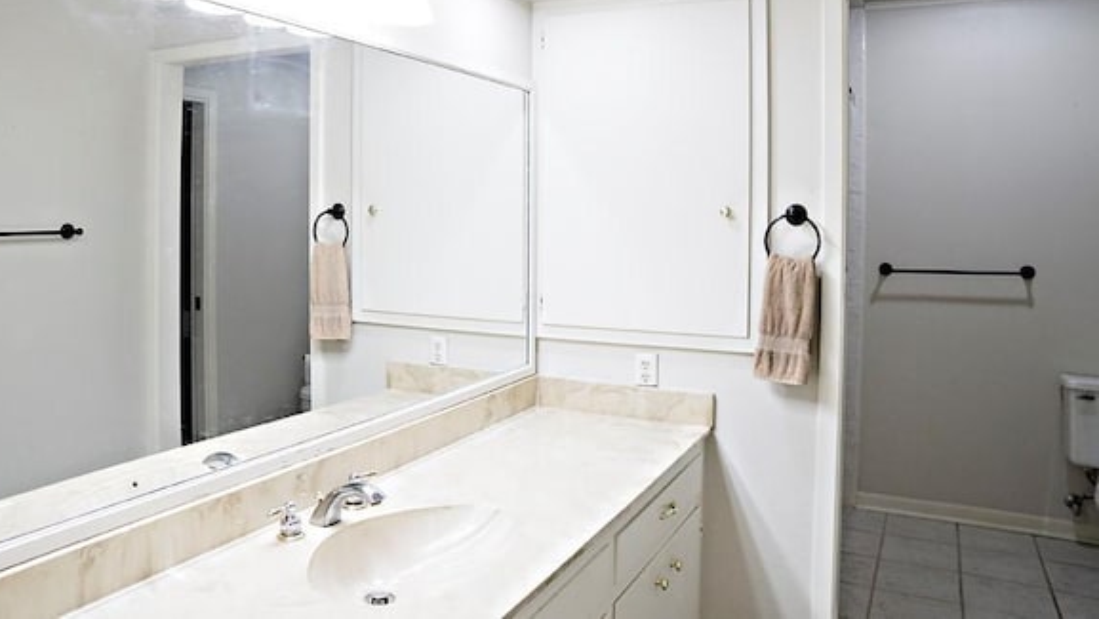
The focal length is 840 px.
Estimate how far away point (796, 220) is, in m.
2.38
